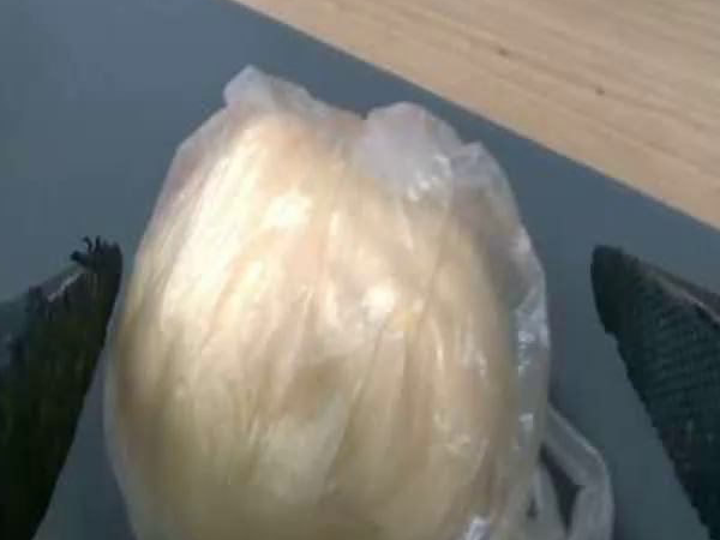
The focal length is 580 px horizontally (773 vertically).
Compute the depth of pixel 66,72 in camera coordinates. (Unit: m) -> Roughly 0.196m from the viewpoint.
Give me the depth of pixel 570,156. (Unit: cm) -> Pixel 570,156 sits about 18.7cm away.
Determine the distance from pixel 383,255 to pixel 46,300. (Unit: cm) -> Around 5.7cm.
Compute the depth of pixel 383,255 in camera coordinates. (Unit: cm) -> Roughly 8.9cm from the viewpoint.
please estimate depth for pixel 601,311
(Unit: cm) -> The depth is 13.1cm.
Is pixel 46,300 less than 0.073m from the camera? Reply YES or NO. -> NO
